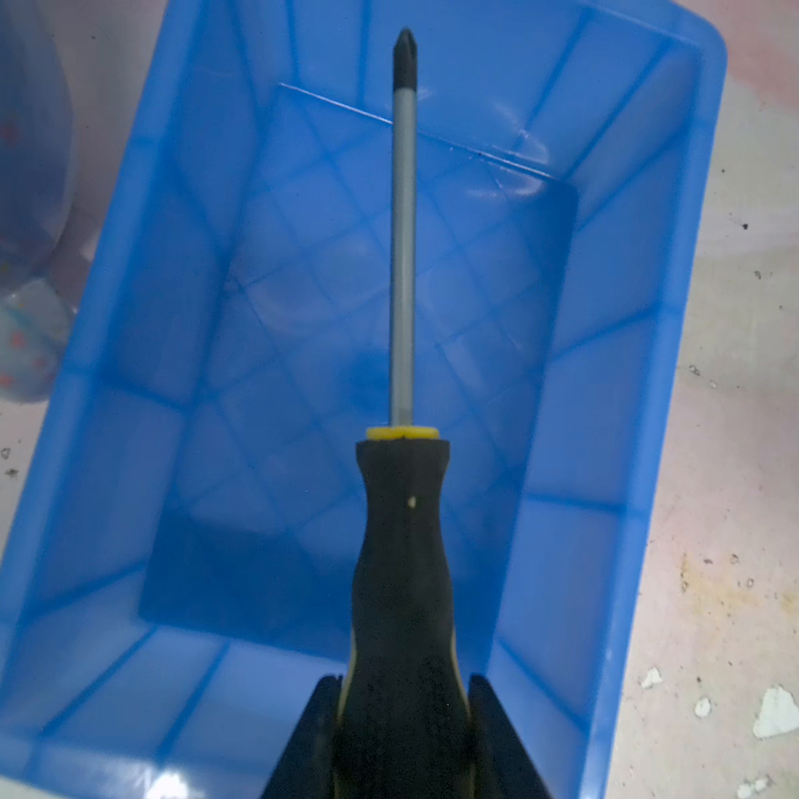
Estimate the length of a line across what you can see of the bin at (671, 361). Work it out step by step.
Physical span ≈ 13.2 cm
Opposite edges: (67, 349), (661, 448)
Span in the image = sqrt((661 - 67)^2 + (448 - 349)^2) = 602 px
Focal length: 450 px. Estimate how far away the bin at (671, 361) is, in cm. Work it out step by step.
Distance = focal length * physical span / span in the image = 450 * 13.2 / 602 = 9.9 cm
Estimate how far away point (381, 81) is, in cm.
14.8
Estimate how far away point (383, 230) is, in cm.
15.8
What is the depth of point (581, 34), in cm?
12.1
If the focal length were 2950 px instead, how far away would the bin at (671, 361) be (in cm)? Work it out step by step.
Distance = focal length * physical span / span in the image = 2950 * 13.2 / 602 = 64.7 cm
